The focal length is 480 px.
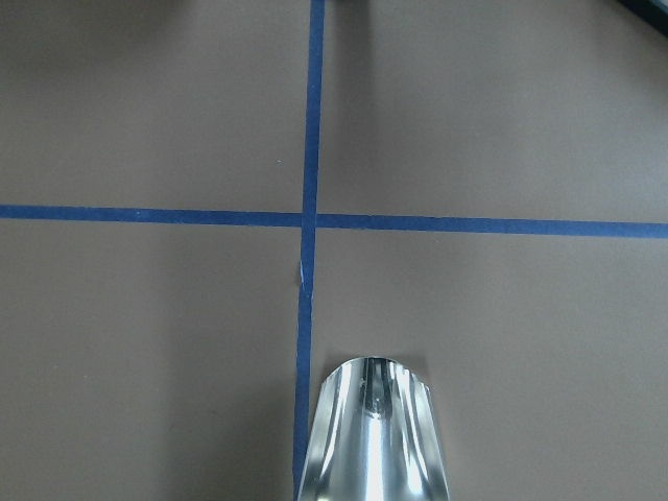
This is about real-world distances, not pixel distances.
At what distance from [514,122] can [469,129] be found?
30 millimetres

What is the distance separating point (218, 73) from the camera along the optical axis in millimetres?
341

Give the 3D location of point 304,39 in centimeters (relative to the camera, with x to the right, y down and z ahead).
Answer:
(-2.2, -14.7, 33.7)

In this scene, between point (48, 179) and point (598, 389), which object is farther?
point (48, 179)

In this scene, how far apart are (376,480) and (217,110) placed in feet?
0.886

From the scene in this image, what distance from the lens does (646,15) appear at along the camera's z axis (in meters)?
0.324

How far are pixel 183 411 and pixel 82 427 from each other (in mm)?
75

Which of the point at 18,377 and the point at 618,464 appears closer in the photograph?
the point at 618,464

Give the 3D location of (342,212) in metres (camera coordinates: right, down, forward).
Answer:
(0.005, -0.025, 0.335)

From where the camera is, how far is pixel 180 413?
1.119ft

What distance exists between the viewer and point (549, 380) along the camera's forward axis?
0.326 m

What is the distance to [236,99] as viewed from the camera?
34.0 cm

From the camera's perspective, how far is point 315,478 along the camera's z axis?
30.9 cm

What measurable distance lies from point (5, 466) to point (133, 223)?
0.657 feet

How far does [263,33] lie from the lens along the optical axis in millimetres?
339

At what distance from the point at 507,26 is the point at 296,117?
0.514 feet

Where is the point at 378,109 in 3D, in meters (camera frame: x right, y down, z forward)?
(0.030, -0.097, 0.334)

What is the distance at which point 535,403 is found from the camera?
0.327 meters

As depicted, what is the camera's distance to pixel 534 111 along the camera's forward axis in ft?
1.075

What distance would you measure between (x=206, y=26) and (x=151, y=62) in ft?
0.152
